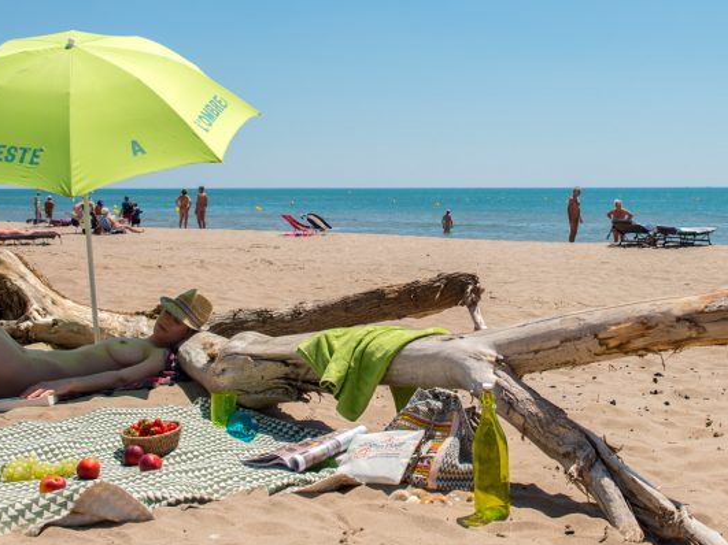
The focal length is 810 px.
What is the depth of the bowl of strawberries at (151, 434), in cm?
425.8
